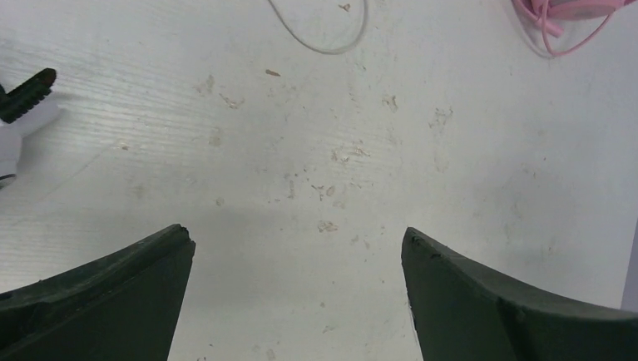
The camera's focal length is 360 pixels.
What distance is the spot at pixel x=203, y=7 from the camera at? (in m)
0.259
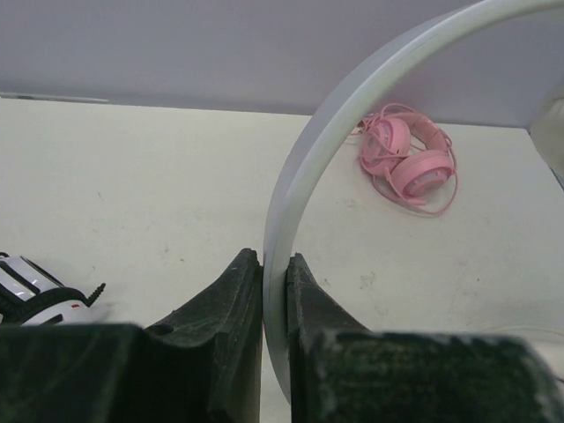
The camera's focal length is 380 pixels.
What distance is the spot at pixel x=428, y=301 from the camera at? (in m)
0.590
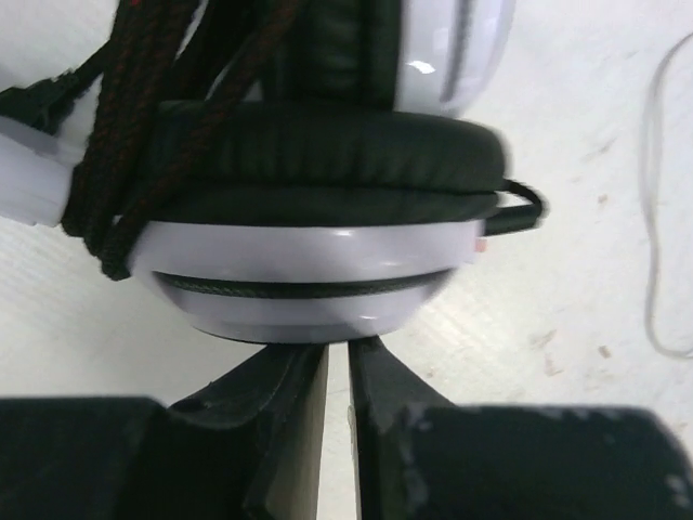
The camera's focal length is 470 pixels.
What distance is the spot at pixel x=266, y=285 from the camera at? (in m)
0.090
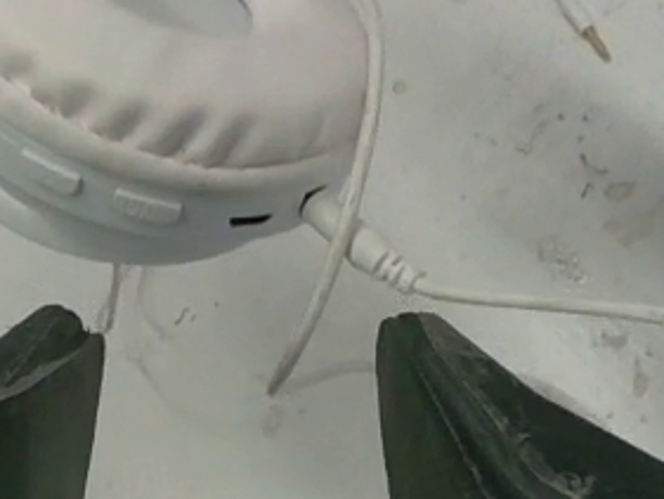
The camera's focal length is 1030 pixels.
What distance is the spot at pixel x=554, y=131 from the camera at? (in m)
0.396
